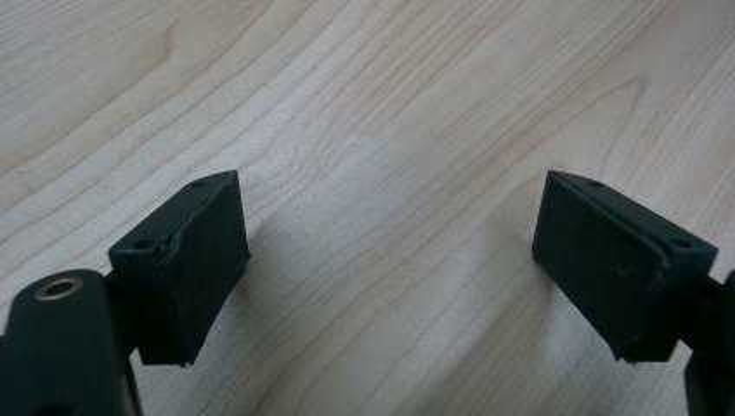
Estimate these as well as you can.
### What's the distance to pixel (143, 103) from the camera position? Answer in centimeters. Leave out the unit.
12.7

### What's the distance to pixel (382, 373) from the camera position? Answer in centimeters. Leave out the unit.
9.5

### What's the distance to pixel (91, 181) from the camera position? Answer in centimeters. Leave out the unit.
11.5

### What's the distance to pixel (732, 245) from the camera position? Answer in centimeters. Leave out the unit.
11.0

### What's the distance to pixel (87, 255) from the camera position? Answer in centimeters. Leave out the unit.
10.6

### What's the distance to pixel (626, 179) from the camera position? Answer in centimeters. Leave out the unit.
11.9

